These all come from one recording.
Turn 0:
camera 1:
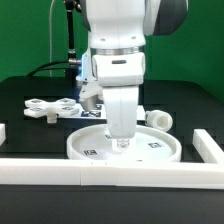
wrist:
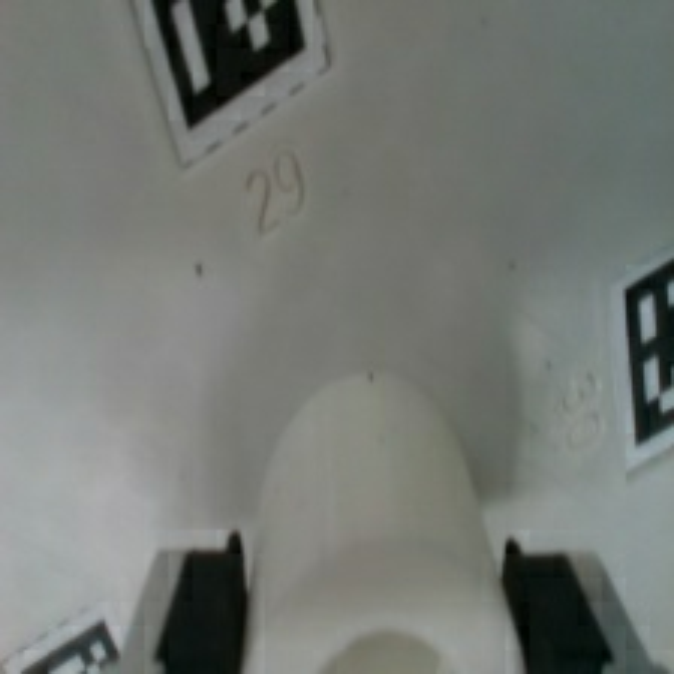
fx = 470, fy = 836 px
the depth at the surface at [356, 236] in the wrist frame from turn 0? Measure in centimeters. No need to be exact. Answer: Looks like 8 centimeters.
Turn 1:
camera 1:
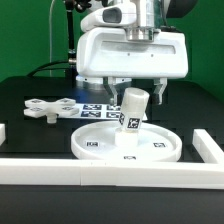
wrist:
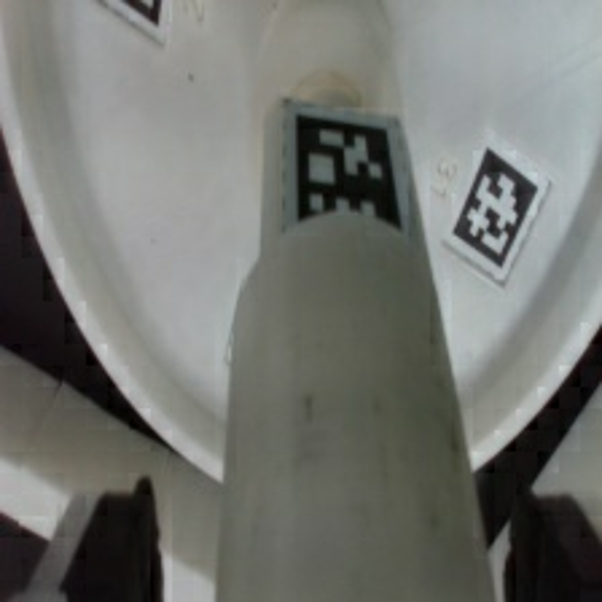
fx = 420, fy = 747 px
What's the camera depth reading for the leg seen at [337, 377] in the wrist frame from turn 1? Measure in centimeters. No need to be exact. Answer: Roughly 6 centimeters from the viewpoint.
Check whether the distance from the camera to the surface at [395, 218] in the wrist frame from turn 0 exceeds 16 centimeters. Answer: No.
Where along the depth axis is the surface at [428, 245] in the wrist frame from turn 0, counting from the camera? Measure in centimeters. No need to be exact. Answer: 9 centimeters, roughly.
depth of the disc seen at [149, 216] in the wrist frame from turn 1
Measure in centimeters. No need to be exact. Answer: Estimated at 15 centimeters.
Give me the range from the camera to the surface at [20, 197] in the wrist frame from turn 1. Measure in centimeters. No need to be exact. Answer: Roughly 16 centimeters.
